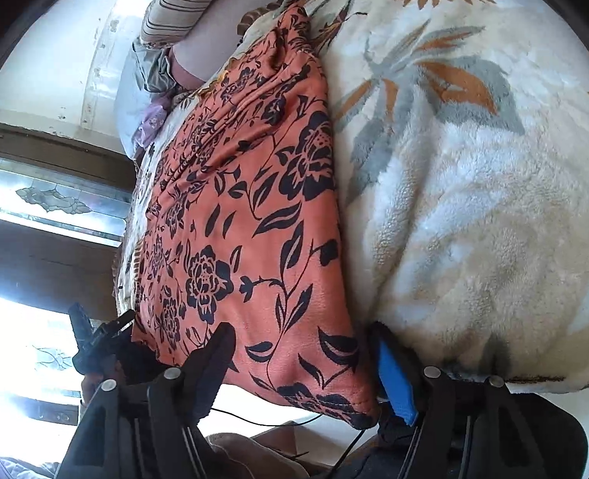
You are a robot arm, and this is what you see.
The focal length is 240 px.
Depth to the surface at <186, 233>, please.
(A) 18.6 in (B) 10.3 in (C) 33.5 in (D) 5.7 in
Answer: (B) 10.3 in
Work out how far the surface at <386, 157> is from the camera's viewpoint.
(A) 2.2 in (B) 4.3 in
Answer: (B) 4.3 in
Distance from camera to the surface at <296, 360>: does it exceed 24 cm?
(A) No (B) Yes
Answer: (A) No
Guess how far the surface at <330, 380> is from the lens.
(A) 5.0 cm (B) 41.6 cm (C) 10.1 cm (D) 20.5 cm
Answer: (C) 10.1 cm
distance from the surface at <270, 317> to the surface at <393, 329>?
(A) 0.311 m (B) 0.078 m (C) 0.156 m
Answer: (B) 0.078 m
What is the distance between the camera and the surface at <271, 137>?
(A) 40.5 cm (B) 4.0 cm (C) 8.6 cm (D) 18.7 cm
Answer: (D) 18.7 cm
